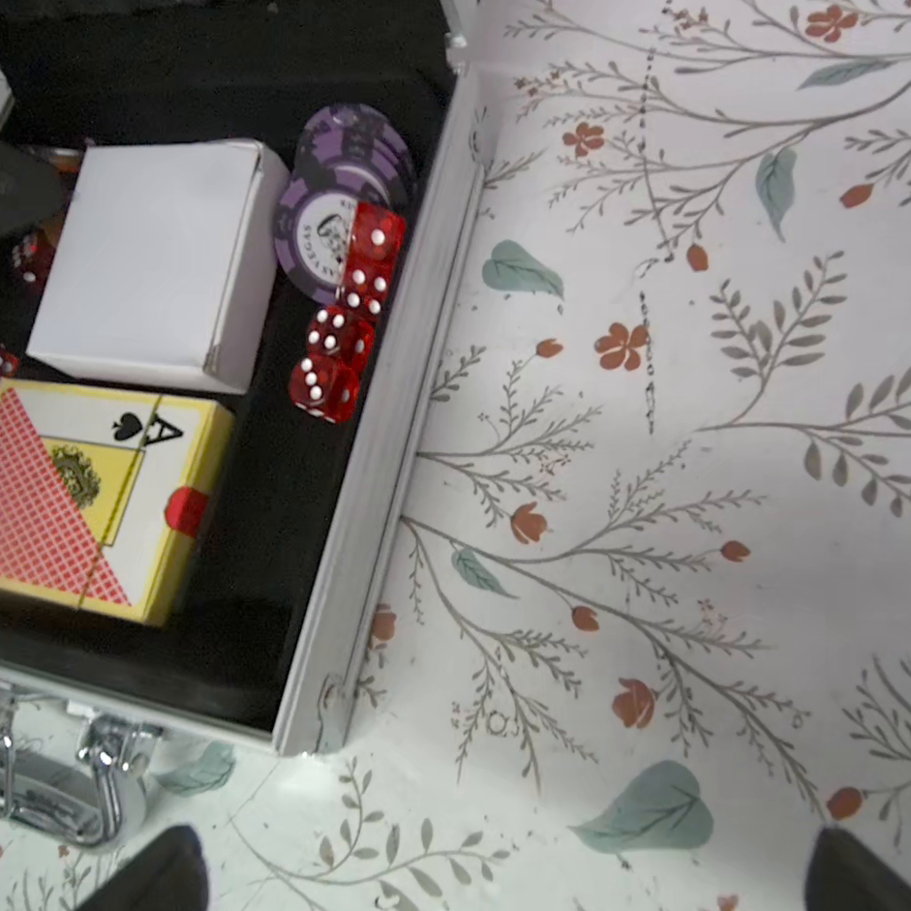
Prompt: Quick check: width of the white box at <163, 272> (inches)? Tell me briefly.
Response: roughly 3.0 in

